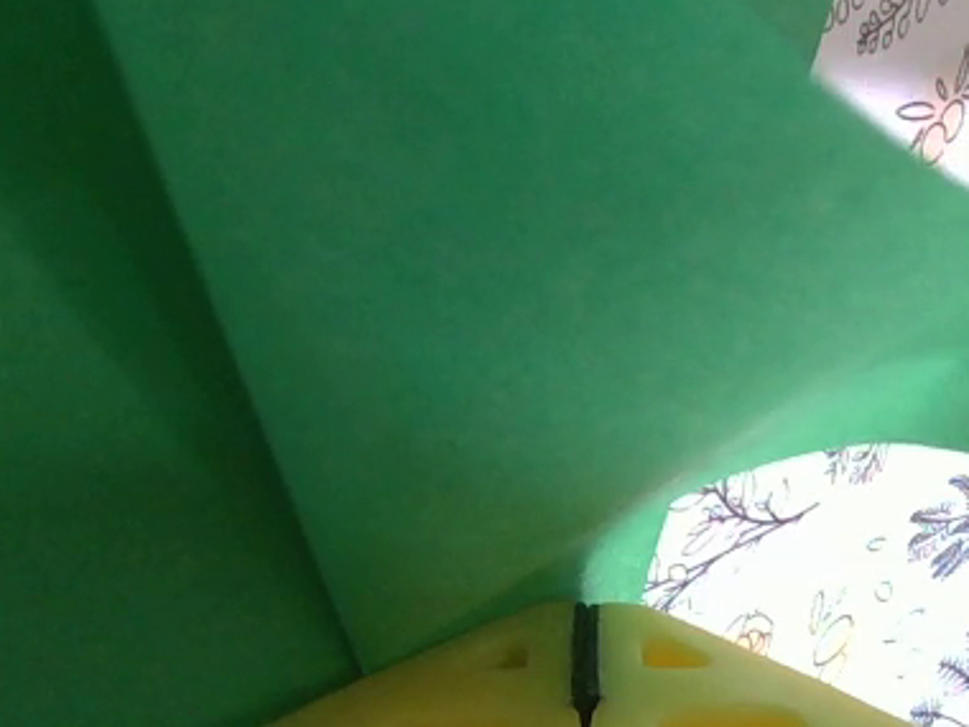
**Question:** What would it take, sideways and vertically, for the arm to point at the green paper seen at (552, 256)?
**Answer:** Left 0.1 inches; up 1.6 inches

